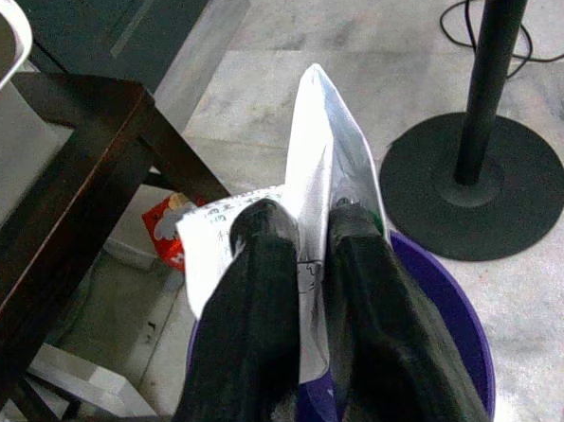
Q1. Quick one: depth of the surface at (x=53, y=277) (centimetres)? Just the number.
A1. 35.2

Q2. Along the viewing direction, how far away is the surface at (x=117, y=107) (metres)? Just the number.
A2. 0.378

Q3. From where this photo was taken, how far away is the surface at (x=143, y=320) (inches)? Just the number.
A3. 30.5

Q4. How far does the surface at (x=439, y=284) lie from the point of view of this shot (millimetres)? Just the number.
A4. 370

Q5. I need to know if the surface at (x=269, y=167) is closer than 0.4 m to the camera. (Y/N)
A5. N

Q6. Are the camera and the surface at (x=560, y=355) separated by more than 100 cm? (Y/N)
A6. N

